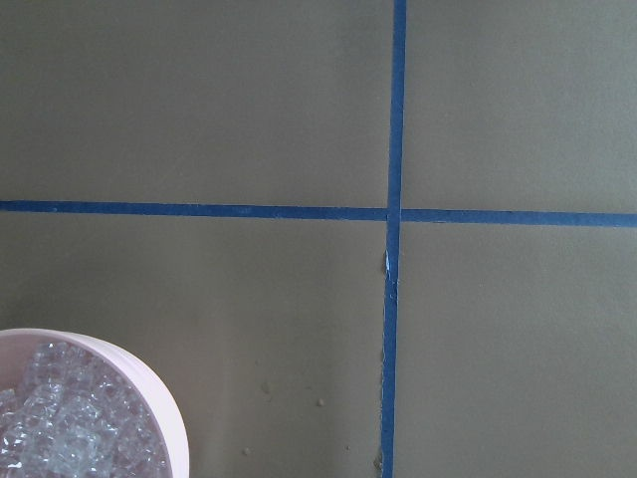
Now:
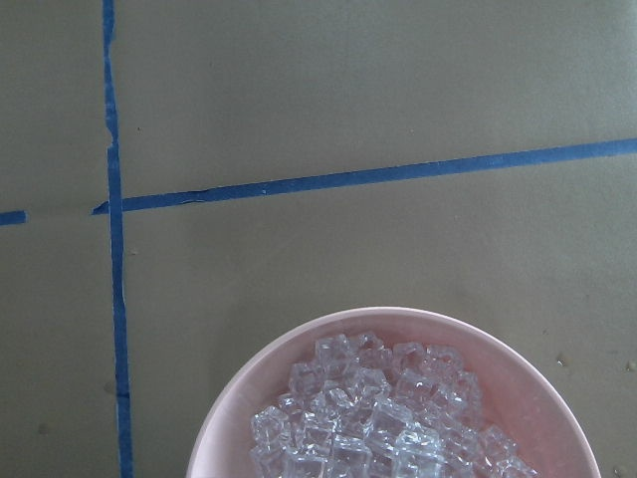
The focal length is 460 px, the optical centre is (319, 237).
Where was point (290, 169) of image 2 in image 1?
[78, 193]
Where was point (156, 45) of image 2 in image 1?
out of view
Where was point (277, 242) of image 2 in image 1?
[58, 253]
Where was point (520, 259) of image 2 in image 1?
[248, 298]
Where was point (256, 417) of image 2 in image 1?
out of view
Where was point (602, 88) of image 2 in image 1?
[345, 159]
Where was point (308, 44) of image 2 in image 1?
[110, 86]
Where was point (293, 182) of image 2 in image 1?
[79, 204]
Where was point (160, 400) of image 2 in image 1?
out of view
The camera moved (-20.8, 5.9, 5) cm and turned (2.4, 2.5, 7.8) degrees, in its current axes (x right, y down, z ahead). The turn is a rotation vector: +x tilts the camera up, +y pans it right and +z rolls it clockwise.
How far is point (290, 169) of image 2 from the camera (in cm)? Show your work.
Match in image 1: (78, 193)
Lens distortion: small
Corrected for the turn = (78, 193) rotated by (-2.4, -2.5, -7.8) degrees = (50, 247)
Shift in x = 50 - 290 = -240 px
Pixels from centre = 50 - 319 = -269 px
Depth = (focal length * move right - pixels from centre * move ahead) / shift = (460 * (-20.8) - (-269) * 5) / (-240) = (-9568 - (-1345)) / (-240) = -8223 / (-240) = 34.3 cm
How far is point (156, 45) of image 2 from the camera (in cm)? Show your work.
Match in image 1: out of view, so can't triangulate
Depth ≈ 36.2 cm
